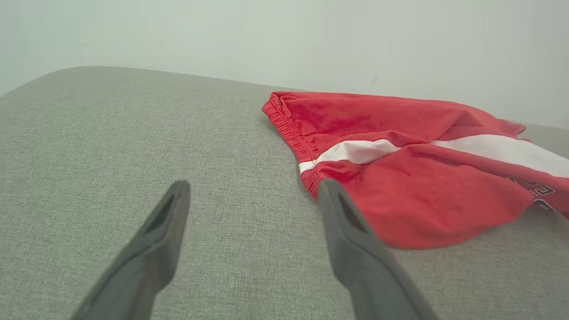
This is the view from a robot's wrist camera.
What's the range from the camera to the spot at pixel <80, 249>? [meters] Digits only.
0.203
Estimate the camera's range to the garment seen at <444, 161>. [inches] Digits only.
11.1
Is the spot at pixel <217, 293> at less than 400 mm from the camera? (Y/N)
Y
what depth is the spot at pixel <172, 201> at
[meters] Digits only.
0.094
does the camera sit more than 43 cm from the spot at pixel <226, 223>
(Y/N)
N
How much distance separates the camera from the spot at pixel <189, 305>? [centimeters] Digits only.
19.0
